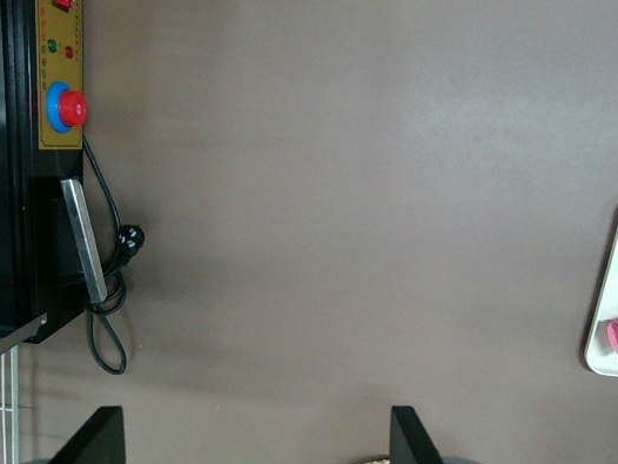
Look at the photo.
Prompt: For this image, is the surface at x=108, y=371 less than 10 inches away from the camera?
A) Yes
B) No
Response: B

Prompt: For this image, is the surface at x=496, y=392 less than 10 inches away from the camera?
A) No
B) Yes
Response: A

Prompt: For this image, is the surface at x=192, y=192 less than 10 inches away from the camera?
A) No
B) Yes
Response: A

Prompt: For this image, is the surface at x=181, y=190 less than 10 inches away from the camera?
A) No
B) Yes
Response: A

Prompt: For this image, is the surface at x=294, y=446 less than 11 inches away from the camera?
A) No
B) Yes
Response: A

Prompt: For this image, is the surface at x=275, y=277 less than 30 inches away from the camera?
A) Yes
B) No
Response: A

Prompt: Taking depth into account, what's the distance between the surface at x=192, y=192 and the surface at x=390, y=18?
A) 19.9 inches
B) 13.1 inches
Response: B

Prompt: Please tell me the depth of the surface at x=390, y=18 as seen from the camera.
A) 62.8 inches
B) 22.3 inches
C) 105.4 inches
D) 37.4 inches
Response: B

